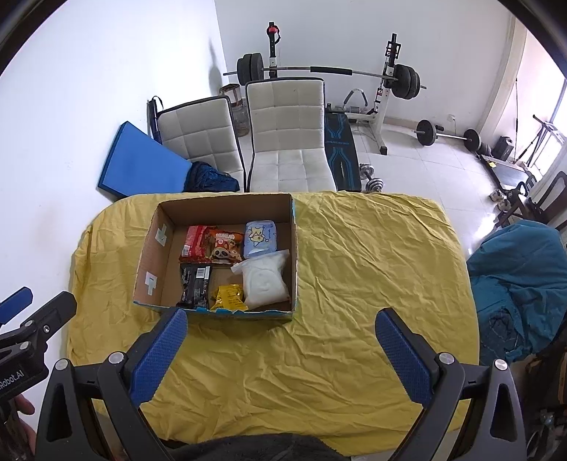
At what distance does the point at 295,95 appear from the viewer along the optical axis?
0.970 meters

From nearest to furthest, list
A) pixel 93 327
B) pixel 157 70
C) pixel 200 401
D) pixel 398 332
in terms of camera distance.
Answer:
pixel 398 332, pixel 200 401, pixel 93 327, pixel 157 70

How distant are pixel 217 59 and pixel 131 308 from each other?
1970mm

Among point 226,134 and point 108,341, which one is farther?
point 226,134

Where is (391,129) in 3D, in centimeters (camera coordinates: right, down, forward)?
(115.2, -108.8, 205.9)

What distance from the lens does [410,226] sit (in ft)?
1.790

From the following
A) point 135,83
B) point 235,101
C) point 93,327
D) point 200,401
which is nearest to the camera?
point 200,401

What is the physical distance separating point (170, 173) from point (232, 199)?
0.584 metres

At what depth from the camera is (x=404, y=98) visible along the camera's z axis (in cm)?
145.7

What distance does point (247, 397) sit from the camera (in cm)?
35.5

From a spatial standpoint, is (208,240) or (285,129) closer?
(208,240)

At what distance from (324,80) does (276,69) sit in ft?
1.662

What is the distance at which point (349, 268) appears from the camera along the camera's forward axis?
505mm

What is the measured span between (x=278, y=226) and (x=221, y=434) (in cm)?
50.2

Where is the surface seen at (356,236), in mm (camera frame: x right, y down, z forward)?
(181, 14, 545)

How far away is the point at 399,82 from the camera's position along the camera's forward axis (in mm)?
1377

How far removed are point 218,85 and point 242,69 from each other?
1.180 feet

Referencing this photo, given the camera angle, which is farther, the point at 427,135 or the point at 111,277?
the point at 427,135

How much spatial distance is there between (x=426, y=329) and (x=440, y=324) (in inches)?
1.70

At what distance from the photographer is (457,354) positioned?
1.161 ft

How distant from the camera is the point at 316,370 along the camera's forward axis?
1.260ft

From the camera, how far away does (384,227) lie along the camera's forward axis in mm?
557

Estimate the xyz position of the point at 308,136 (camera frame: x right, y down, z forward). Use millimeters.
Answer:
(134, -505, 1142)
